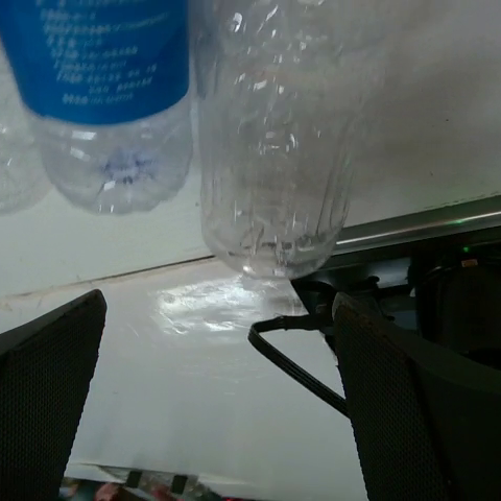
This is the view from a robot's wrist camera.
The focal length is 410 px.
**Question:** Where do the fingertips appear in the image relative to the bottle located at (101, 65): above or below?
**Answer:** Below

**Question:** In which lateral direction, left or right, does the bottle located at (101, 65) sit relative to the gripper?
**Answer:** Left

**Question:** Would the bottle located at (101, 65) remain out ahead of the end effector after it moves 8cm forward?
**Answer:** No

